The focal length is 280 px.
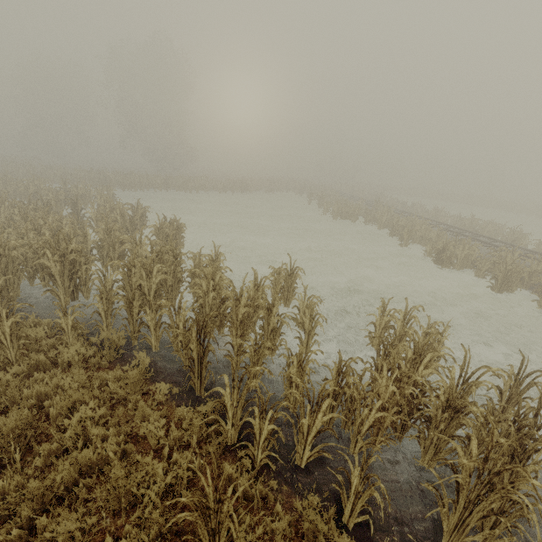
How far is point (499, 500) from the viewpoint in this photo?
308 centimetres

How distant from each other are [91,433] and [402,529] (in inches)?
181

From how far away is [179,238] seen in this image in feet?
41.2

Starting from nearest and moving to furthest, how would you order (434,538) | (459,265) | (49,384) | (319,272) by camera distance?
(434,538) < (49,384) < (319,272) < (459,265)

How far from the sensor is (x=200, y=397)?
543 centimetres

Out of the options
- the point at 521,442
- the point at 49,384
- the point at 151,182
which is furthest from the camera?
the point at 151,182

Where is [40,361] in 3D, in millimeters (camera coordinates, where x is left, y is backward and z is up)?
(4596, -5528, -1797)

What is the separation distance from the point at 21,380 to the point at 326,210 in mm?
24567

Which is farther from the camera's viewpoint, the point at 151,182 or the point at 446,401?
the point at 151,182

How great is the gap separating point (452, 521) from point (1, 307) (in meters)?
9.83

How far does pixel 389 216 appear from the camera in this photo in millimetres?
22064

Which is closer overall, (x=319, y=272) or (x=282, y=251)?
(x=319, y=272)

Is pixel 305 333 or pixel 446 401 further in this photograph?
pixel 305 333

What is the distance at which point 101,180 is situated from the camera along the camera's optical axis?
28.9 metres

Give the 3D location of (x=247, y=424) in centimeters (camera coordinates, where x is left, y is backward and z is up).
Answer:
(42, -499, -273)

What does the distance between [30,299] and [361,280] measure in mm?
12035

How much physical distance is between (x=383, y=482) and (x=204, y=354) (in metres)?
3.47

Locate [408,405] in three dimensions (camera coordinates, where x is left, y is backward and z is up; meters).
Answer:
(-2.31, -4.75, -2.27)

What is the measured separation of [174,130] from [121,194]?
828 inches

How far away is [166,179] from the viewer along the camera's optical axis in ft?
103

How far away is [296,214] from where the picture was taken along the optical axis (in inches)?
1055
